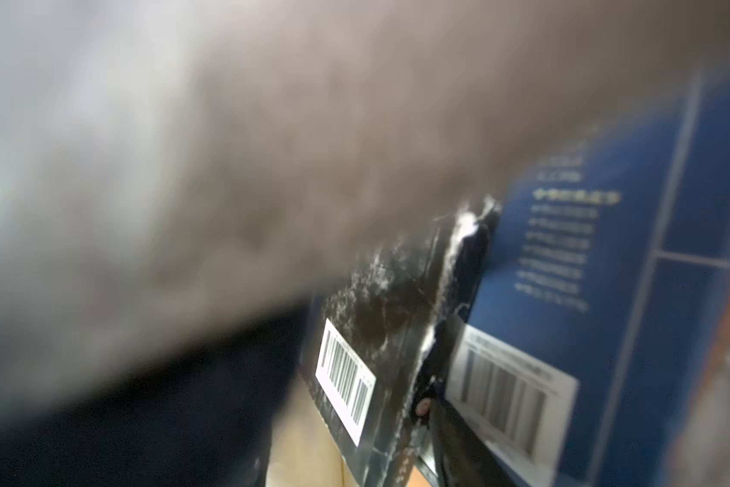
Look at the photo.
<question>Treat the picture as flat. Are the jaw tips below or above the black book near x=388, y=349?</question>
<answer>In the picture, the jaw tips are below the black book near x=388, y=349.</answer>
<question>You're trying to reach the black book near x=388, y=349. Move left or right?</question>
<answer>Right, judging by the image.</answer>
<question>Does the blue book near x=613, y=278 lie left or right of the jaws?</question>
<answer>right</answer>
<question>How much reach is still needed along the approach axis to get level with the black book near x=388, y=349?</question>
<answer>About 13 mm.</answer>
